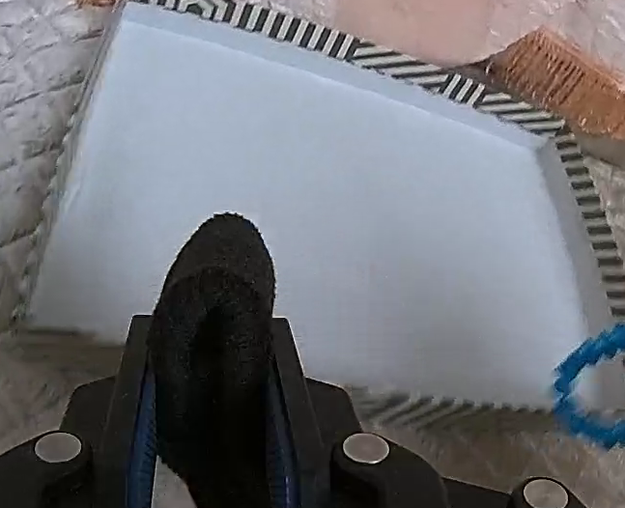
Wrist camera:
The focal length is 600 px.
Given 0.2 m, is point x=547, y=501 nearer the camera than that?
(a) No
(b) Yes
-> (b) Yes
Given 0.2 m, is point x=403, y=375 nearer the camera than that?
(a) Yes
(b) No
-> (b) No
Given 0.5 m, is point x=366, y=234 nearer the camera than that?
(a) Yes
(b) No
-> (a) Yes
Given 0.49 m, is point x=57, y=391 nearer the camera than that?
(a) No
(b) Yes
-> (b) Yes
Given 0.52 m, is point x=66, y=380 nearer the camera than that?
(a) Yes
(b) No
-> (a) Yes
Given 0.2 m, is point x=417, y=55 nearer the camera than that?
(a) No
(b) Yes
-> (a) No
